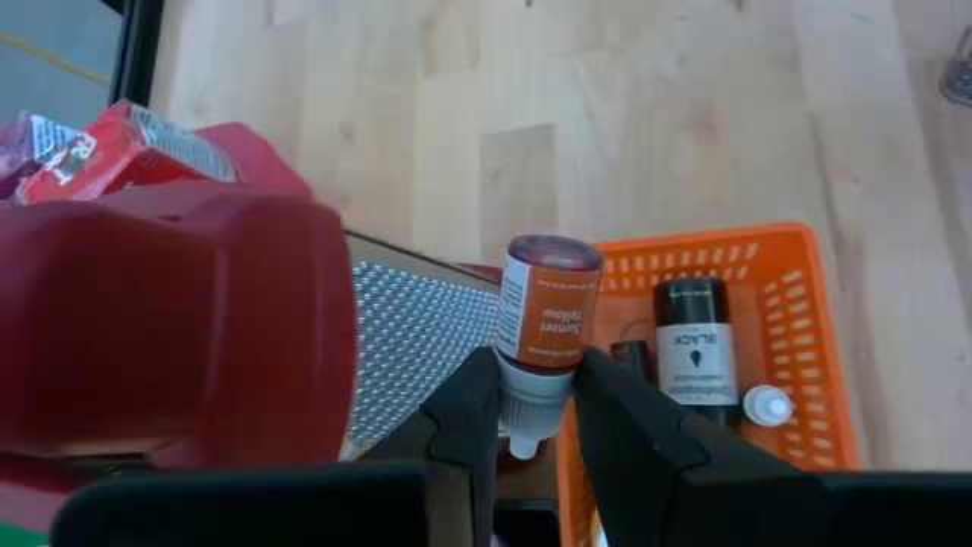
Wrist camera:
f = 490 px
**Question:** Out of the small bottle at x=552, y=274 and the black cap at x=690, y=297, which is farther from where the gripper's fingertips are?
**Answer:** the black cap

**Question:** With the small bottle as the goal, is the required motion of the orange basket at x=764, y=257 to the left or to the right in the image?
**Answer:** left

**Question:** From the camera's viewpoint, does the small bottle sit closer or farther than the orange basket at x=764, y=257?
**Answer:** closer

